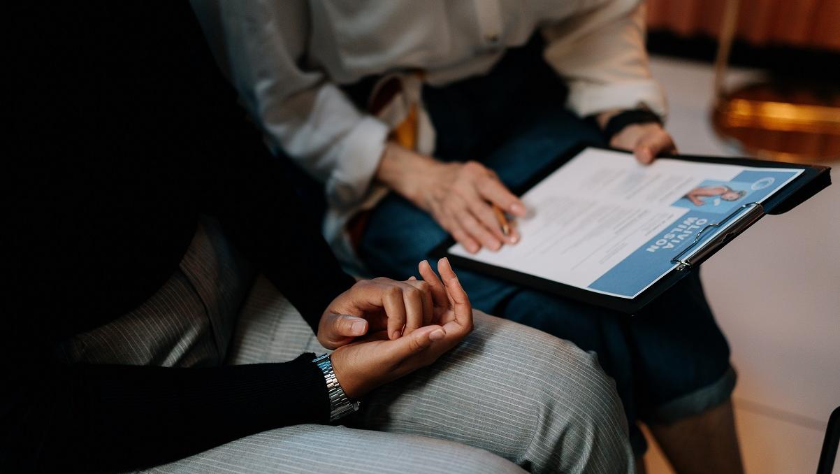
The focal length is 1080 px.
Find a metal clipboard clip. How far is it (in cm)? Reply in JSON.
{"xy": [720, 240], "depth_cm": 80.0}
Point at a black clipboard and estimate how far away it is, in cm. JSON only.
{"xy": [685, 261], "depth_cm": 79.3}
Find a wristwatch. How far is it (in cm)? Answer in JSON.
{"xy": [335, 391], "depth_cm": 81.3}
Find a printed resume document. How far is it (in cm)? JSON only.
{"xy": [625, 219], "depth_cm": 88.6}
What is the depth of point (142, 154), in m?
0.836
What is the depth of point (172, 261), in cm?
84.9
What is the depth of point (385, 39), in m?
1.013
